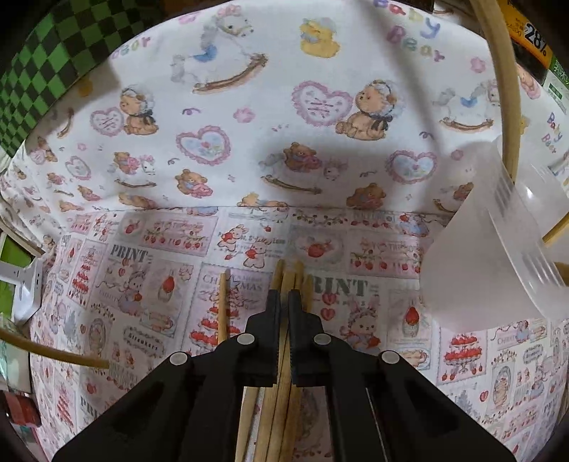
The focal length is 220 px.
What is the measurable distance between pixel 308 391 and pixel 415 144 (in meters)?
0.159

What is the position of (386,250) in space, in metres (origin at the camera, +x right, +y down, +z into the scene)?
(0.074, 0.008, 0.147)

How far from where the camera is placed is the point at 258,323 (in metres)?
0.092

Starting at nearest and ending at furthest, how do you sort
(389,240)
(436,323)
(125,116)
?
1. (125,116)
2. (436,323)
3. (389,240)

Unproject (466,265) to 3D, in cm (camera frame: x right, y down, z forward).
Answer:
(9.2, 1.3, 8.1)

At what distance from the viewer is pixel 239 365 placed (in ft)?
0.222

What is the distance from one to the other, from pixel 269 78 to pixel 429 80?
7.6 centimetres

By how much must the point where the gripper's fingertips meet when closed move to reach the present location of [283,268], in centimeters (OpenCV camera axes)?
(-0.2, -1.7, 1.8)

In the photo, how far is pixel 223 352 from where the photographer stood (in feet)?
0.227

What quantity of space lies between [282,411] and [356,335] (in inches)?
2.58

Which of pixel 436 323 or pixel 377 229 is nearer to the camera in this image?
pixel 436 323

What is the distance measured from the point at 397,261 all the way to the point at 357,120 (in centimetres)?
10.0

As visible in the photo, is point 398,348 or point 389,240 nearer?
point 398,348

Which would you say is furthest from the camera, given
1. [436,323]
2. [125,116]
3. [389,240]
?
[389,240]

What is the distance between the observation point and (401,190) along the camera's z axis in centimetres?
13.9

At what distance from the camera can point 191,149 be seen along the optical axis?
0.122m

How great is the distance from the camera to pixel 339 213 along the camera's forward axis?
6.49 inches

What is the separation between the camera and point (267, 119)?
10.2 cm

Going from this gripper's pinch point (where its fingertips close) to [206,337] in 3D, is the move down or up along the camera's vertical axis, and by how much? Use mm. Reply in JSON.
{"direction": "down", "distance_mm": 29}

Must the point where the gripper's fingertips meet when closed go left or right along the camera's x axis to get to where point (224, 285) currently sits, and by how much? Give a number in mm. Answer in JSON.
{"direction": "left", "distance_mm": 43}

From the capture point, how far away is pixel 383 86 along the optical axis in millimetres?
75

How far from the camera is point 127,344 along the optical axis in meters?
0.124

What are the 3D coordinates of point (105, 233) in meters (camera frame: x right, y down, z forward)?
(-0.194, -0.006, 0.178)

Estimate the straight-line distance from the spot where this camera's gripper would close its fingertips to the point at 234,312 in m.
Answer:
0.036

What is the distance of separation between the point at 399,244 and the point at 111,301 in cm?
24.5

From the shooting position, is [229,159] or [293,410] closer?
[293,410]
